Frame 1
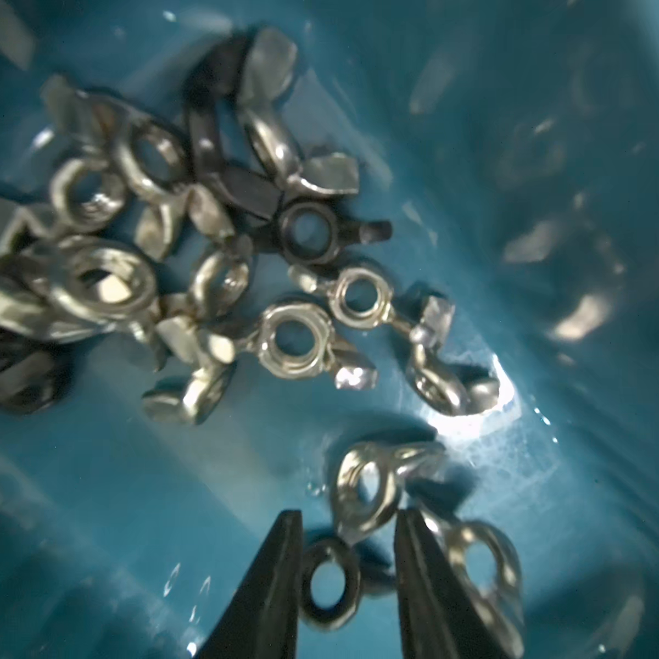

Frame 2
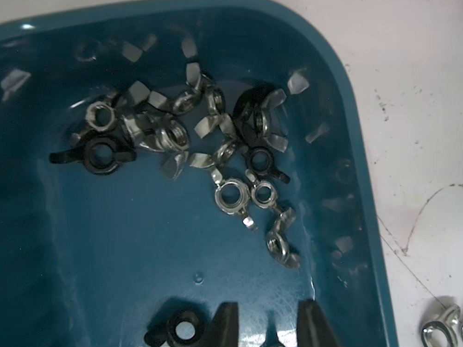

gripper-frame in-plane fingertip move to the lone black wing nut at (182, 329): Left by 5 centimeters and down by 8 centimeters
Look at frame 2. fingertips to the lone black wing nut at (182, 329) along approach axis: 5 centimeters
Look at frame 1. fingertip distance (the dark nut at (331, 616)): 3 centimeters
